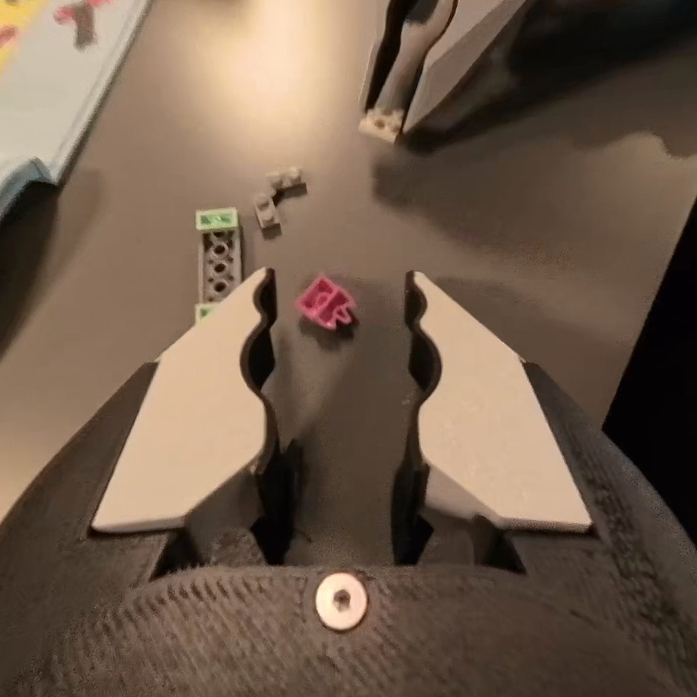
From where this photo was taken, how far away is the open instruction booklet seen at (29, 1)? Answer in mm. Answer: Roughly 200 mm from the viewpoint.
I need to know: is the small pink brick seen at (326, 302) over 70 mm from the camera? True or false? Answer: True.
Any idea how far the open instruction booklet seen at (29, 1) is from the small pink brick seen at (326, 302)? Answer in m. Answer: approx 0.231 m
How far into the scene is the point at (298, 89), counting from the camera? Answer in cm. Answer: Somewhere near 18.8 cm.
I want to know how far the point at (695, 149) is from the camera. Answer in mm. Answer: Close to 179 mm.
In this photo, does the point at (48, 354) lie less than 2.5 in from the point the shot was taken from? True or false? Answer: False.
